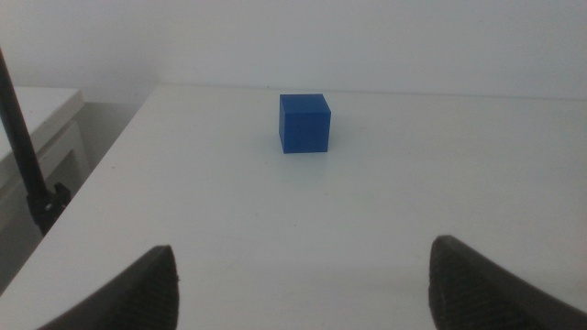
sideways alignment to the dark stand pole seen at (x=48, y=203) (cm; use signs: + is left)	+27.9
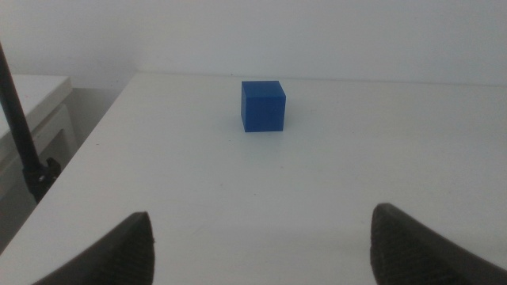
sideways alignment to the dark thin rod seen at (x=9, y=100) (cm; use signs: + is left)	+28.5
